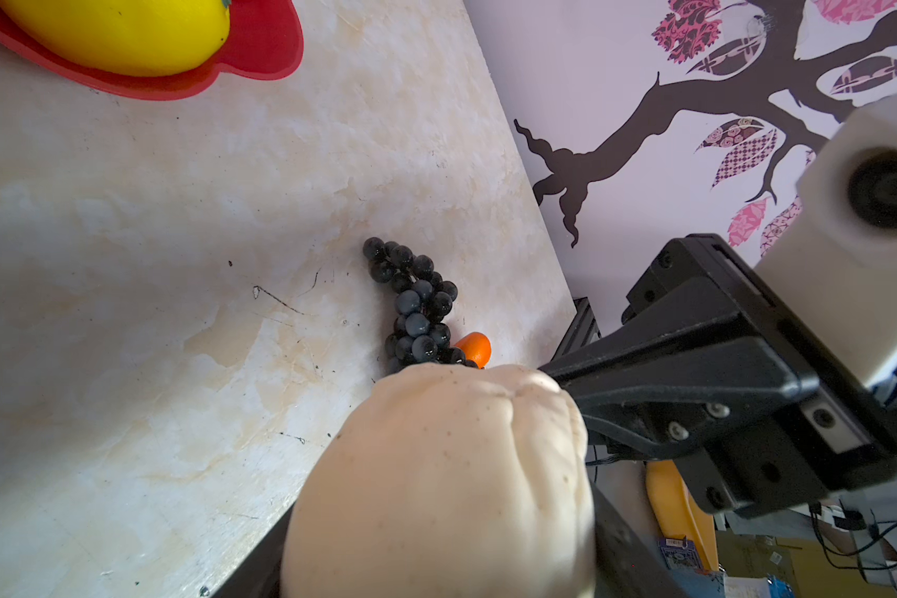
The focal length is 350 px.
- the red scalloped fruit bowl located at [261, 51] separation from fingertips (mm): 254
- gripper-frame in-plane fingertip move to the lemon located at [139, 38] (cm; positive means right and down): -12.4, -11.3
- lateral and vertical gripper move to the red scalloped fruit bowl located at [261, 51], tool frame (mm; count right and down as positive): -111, -119
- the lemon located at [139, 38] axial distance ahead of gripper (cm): 11.1
